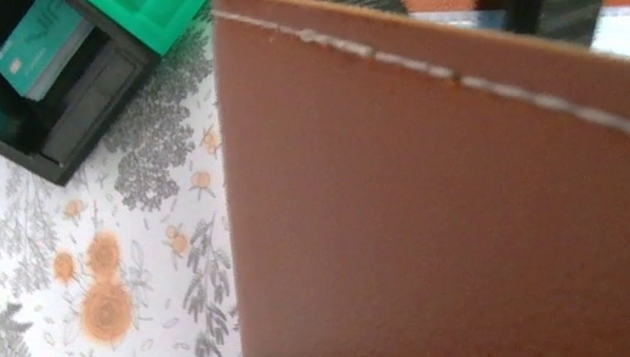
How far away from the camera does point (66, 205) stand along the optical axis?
424 mm

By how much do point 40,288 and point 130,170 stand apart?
0.119 meters

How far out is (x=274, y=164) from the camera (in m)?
0.069

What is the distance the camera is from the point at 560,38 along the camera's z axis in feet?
0.228

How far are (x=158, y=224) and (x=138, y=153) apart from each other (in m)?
0.058

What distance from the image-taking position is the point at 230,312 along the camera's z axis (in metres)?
0.347

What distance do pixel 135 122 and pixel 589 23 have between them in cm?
38.6

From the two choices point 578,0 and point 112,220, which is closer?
point 578,0

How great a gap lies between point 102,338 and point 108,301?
0.086 feet

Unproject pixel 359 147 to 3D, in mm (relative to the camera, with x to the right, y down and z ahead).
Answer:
(5, -3, 57)

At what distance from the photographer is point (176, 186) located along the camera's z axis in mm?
385

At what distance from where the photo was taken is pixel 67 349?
1.296 ft

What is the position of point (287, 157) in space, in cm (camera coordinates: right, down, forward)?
(-0.3, -0.3, 6.7)

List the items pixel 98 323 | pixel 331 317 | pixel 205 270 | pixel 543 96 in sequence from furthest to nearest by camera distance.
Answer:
pixel 98 323, pixel 205 270, pixel 331 317, pixel 543 96

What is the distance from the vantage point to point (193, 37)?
408mm

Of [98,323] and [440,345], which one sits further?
[98,323]

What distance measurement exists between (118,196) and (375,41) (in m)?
0.385

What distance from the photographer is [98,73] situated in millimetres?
443

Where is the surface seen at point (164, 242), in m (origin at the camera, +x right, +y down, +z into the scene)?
(-0.106, 0.046, 0.380)

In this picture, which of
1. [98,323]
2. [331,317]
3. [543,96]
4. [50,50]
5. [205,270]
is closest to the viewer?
[543,96]

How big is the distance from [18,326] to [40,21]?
24.5 cm

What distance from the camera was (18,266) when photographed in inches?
16.95
